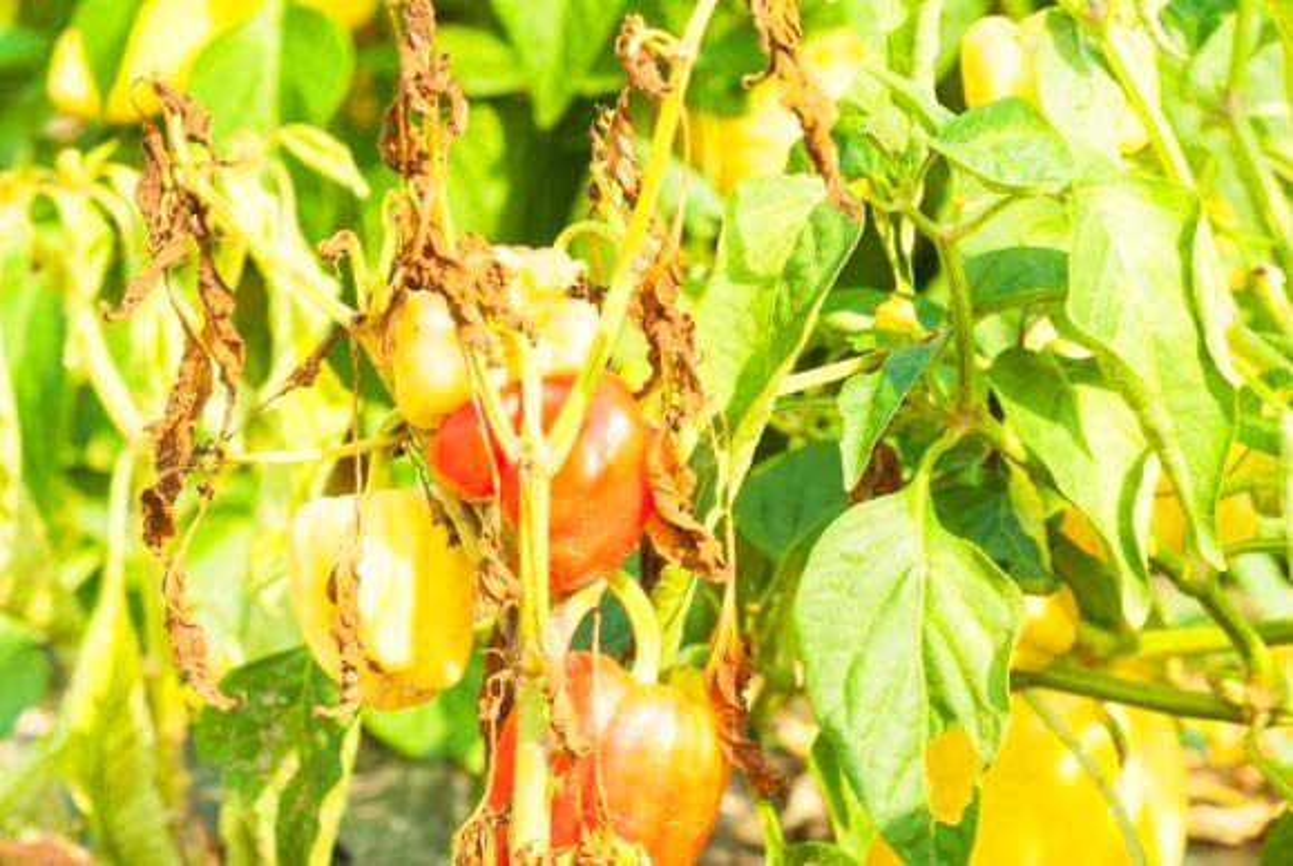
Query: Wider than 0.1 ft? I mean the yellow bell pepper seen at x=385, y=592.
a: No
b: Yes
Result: b: Yes
